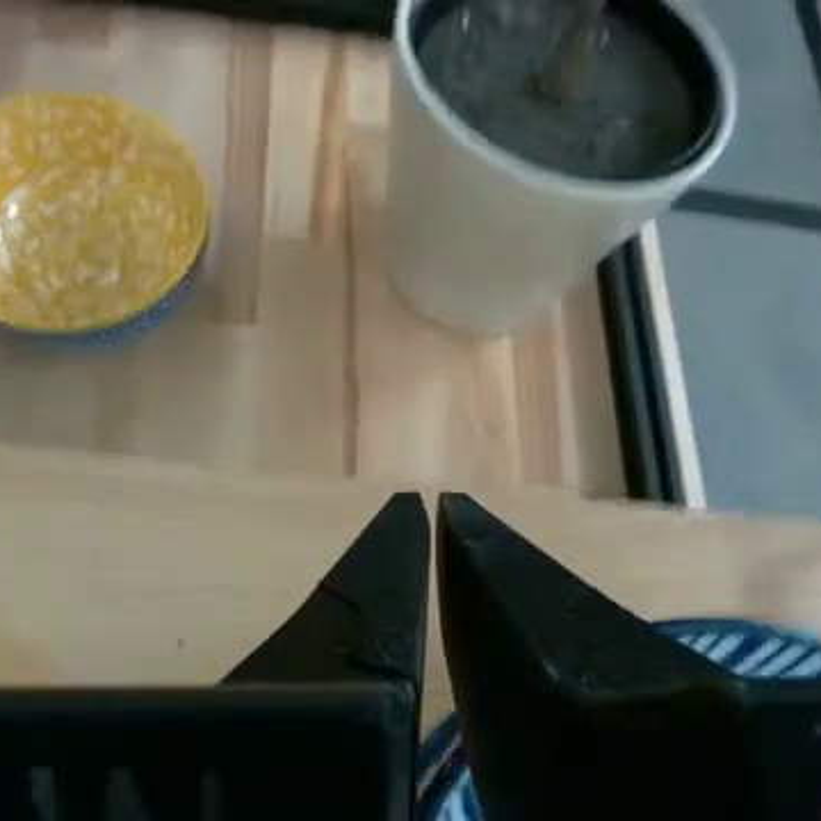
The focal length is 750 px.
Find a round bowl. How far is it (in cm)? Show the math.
Location: (62, 201)
Endpoints: (60, 96), (60, 334)
Apparent size = 334 − 96 = 238 px
Physical size ≈ 11.2 cm
Depth = focal length × physical size ÷ apparent size = 750 × 11.2 ÷ 238 = 35.3 cm
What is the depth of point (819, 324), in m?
1.455
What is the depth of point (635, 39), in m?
0.313
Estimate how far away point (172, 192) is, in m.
0.352
